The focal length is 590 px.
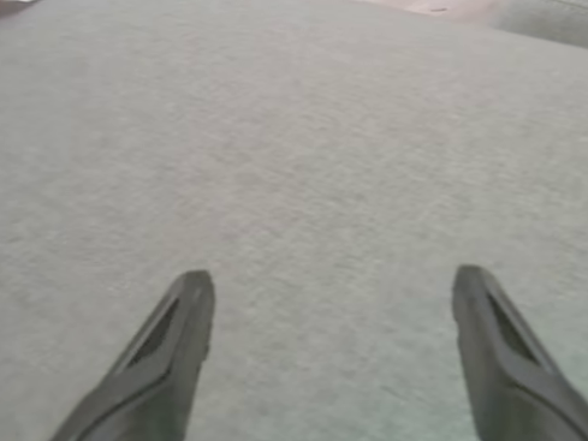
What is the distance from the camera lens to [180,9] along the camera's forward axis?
0.36 m

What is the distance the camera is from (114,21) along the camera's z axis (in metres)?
0.35

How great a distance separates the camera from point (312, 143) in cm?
22.5

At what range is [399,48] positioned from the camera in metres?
0.30

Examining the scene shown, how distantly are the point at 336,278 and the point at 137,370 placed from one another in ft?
0.30

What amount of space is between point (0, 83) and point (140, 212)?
0.454 feet

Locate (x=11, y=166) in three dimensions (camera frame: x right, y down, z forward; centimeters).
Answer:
(-10.7, -2.0, 23.0)

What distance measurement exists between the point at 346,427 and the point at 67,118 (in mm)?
185

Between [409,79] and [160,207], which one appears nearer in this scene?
[160,207]

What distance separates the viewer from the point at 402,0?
148.4 centimetres

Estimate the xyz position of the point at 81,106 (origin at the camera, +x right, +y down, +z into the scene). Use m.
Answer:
(-0.092, -0.049, 0.263)

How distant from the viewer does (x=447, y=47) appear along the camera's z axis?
0.30 metres

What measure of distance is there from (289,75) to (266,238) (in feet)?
0.38

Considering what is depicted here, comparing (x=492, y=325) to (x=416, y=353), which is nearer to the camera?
(x=492, y=325)

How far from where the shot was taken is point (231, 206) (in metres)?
0.20

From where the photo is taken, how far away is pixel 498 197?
191 mm

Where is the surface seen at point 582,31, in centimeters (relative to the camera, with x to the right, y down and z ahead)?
(23.7, -15.5, 47.7)

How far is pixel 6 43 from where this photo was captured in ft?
1.08

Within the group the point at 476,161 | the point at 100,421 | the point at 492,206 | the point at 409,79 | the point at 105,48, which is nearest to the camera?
the point at 100,421

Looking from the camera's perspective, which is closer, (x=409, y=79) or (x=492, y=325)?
(x=492, y=325)

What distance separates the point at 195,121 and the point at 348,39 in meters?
0.11

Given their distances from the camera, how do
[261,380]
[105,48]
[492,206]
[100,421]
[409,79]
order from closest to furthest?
[100,421]
[261,380]
[492,206]
[409,79]
[105,48]

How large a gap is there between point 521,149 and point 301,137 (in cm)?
8.2
